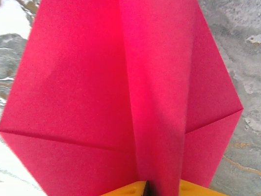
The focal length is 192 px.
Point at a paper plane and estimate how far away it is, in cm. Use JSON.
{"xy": [146, 86], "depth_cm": 7.4}
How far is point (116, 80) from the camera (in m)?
0.078
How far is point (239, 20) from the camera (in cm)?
8.2
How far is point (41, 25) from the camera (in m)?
0.067
